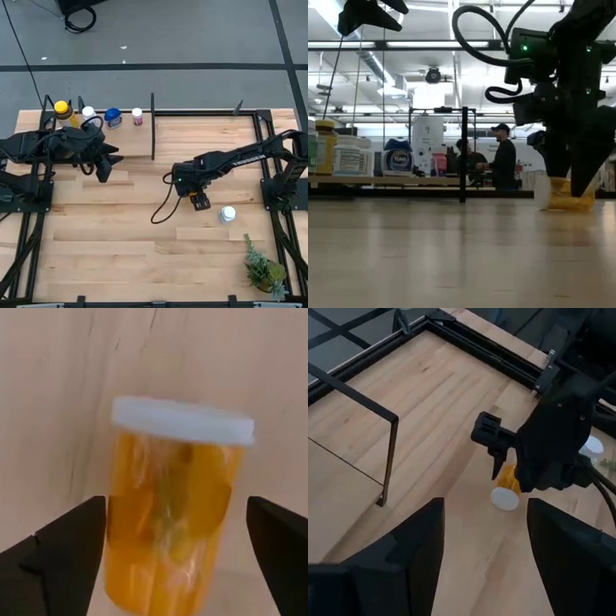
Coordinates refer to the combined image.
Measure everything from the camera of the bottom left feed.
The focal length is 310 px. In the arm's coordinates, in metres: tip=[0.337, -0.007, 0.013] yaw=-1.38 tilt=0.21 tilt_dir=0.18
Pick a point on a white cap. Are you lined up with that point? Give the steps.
White cap: pixel (182, 421)
Where the gripper would land: (180, 506)
Gap right in the picture ~ -0.001 m
Gap up in the picture ~ 0.031 m
Picture right, in the arm's axes = (cos(yaw), sin(yaw)) = (cos(-1.38), sin(-1.38)) = (0.190, -0.982)
Picture up, in the arm's axes = (-sin(yaw), cos(yaw)) = (0.982, 0.190)
Move = gap right * picture right + gap up * picture up = -0.001 * (0.190, -0.982) + 0.031 * (0.982, 0.190) = (0.030, 0.007) m
Goal = tip + move = (0.337, -0.007) + (0.030, 0.007) = (0.367, 0.000) m
Length of the move = sqrt(0.030**2 + 0.007**2) = 0.031 m
Lined up (within 0.02 m)? 0.031 >= 0.02, so no
